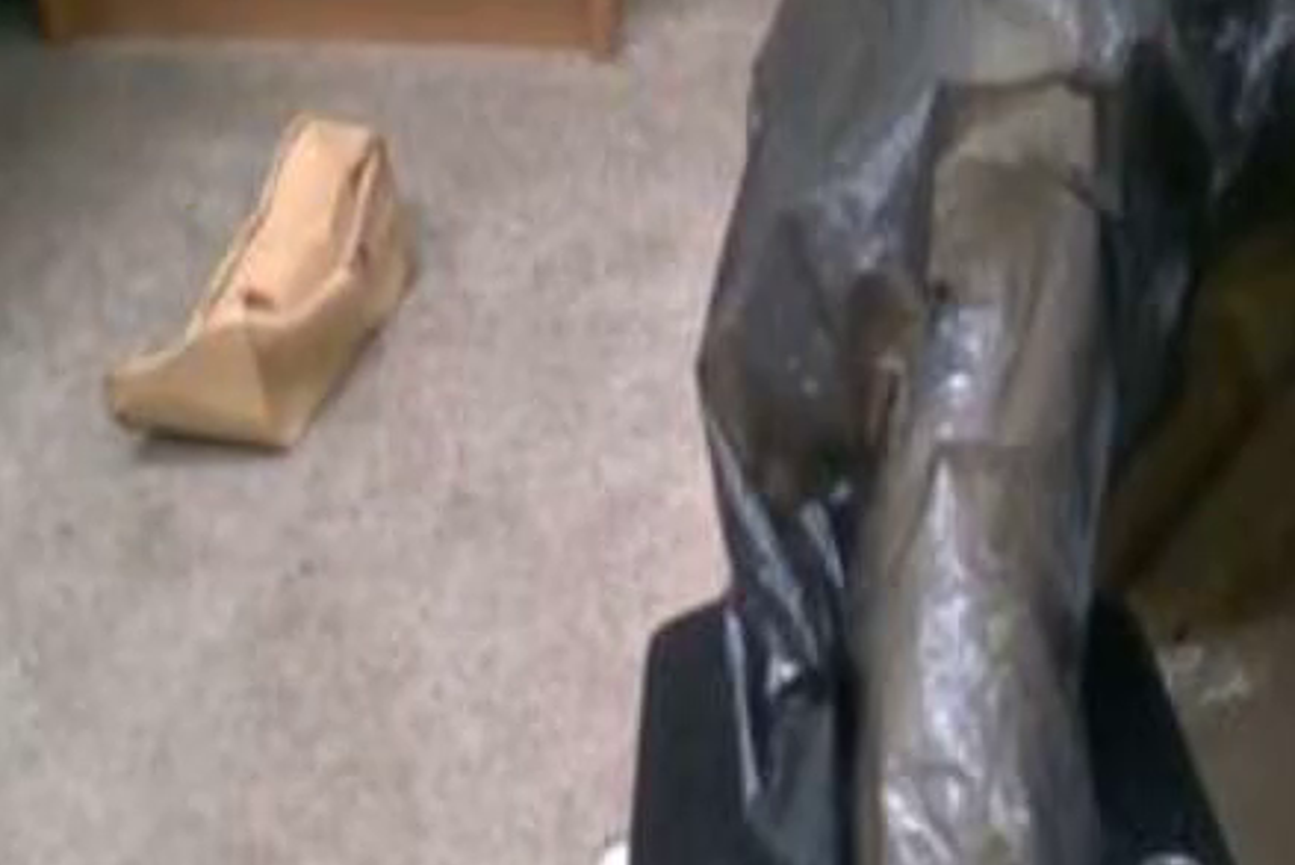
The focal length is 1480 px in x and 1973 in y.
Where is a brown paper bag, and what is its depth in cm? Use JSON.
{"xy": [320, 270], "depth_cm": 75.3}
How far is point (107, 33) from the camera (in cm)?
98.4
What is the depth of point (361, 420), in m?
0.74
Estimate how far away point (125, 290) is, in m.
0.81
